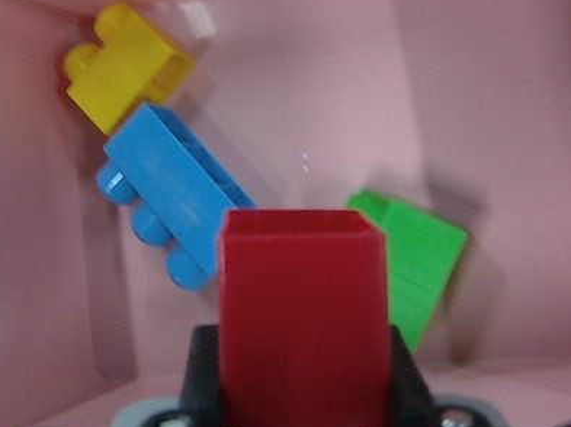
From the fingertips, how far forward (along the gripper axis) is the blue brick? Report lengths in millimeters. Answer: 212
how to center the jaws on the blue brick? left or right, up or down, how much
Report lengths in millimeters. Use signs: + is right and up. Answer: -59, 11
